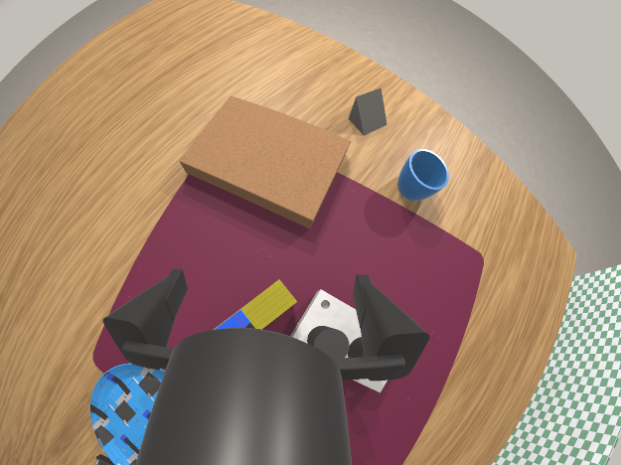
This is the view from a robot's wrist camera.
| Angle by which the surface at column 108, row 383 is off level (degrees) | 34 |
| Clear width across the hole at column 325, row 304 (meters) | 0.009 |
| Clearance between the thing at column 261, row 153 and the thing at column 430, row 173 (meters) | 0.071 |
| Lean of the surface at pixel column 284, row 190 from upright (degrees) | 90 |
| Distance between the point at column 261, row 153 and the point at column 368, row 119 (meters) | 0.158 |
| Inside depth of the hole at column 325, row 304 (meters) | 0.008 |
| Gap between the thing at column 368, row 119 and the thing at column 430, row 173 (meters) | 0.073 |
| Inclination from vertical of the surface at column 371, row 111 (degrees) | 38 |
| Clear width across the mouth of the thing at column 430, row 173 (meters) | 0.049 |
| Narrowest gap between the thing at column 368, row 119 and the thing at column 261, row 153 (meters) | 0.044 |
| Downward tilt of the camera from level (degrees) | 72 |
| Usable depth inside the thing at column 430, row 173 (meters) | 0.048 |
